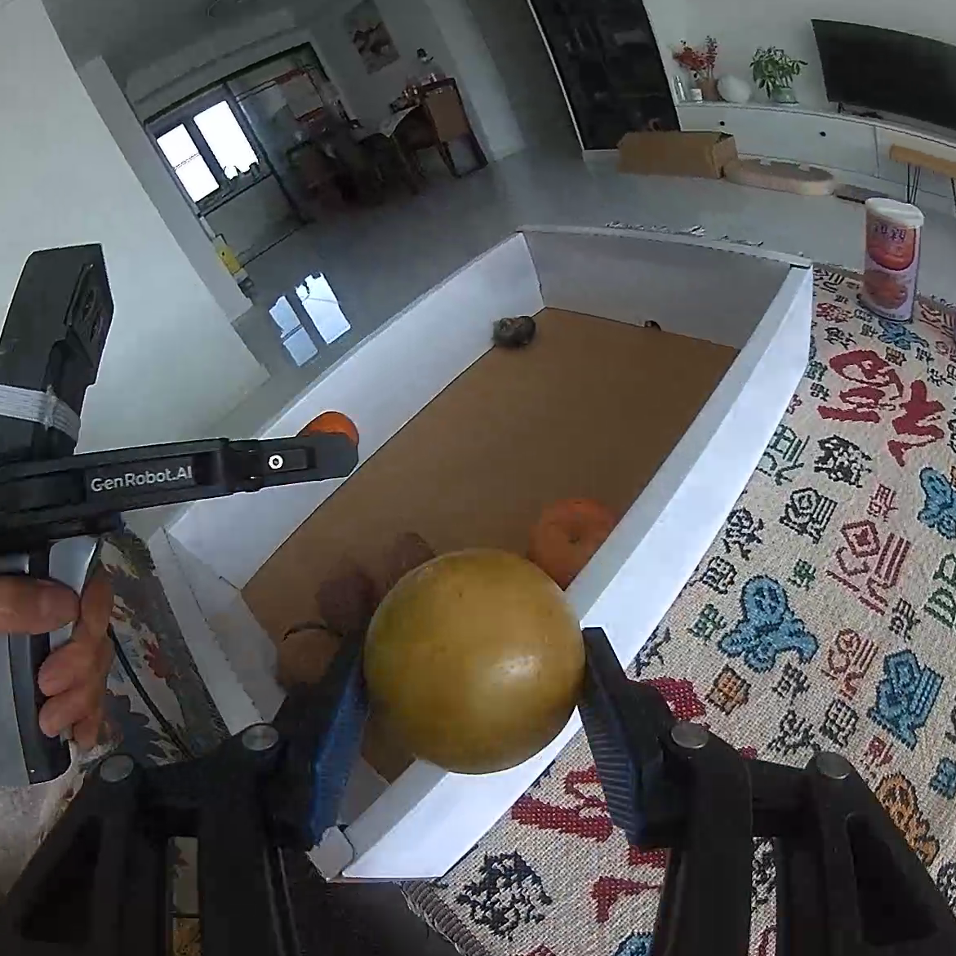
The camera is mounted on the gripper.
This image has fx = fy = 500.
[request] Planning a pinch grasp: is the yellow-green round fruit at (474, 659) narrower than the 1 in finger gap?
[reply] No.
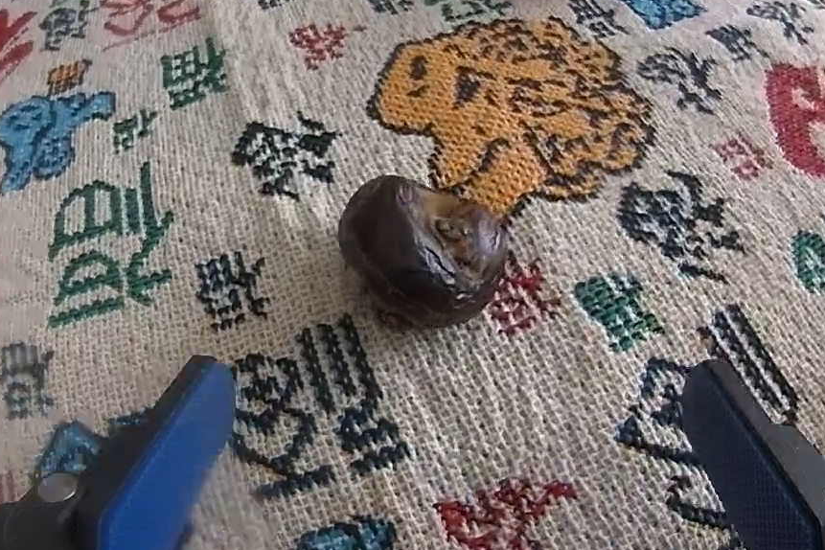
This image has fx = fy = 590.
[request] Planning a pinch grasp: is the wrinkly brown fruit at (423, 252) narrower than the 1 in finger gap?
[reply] No.
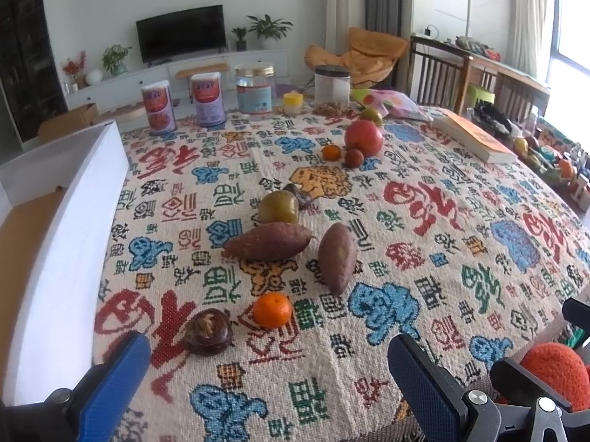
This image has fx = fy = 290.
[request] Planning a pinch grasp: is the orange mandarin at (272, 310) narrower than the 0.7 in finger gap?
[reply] No.
